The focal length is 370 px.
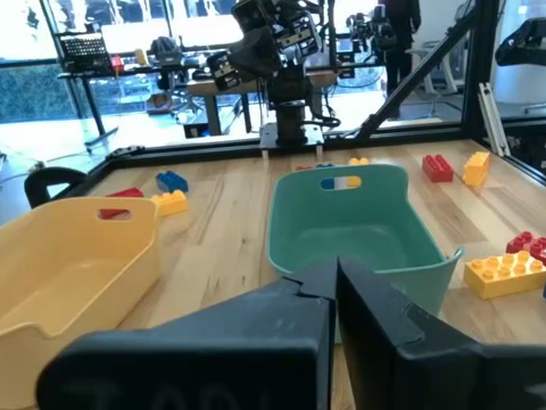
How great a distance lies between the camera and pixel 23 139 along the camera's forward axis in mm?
4270

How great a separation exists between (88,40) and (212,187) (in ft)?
13.530

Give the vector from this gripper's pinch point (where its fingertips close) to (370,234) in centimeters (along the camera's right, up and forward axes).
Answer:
(9.7, -1.4, 32.1)

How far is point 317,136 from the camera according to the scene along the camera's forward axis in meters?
0.745

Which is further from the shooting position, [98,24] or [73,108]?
[73,108]

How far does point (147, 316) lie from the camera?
0.356m

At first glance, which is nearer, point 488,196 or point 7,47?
point 488,196

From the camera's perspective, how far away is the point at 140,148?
0.823 meters

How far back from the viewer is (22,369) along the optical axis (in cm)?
25.5

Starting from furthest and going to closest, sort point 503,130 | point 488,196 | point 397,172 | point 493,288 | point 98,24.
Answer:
point 98,24 > point 503,130 > point 488,196 > point 397,172 > point 493,288

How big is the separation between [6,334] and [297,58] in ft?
1.712

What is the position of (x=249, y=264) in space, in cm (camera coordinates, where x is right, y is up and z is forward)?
(-2.5, -6.7, 41.3)

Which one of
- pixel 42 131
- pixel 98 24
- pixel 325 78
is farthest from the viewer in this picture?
pixel 42 131

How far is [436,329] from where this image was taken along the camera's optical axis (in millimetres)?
61

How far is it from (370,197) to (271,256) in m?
0.192

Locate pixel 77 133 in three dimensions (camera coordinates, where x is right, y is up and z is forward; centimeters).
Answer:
(-215.9, 79.0, 425.9)

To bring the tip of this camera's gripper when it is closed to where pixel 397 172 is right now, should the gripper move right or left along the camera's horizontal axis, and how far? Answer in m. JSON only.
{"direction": "right", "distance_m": 0.122}

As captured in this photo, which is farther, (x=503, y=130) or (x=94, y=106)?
(x=94, y=106)

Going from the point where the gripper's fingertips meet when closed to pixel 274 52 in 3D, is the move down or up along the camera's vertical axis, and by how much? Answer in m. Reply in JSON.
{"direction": "up", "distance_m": 0.235}

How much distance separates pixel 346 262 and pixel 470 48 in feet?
2.354

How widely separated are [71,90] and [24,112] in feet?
2.172

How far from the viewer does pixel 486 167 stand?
0.530m

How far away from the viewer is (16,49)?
4.183 meters

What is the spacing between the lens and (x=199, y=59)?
3.989 meters

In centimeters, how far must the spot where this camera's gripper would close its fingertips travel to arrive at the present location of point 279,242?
25.4

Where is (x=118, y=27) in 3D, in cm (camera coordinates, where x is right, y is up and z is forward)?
(-162.1, 187.2, 402.3)

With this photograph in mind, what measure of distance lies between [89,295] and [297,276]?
367mm
